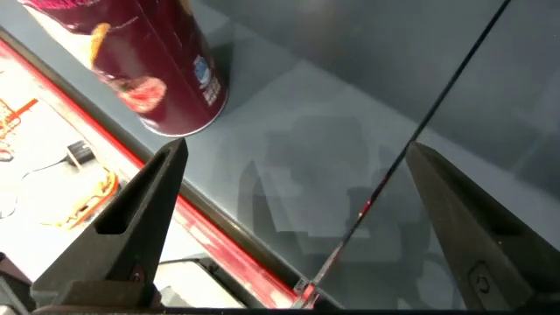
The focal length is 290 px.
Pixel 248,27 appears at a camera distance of 25 cm.
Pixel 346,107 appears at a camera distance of 22 cm.
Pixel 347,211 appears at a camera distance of 19 cm.
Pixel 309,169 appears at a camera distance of 21 cm.
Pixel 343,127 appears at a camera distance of 21 cm.
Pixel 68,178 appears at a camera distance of 107 cm.
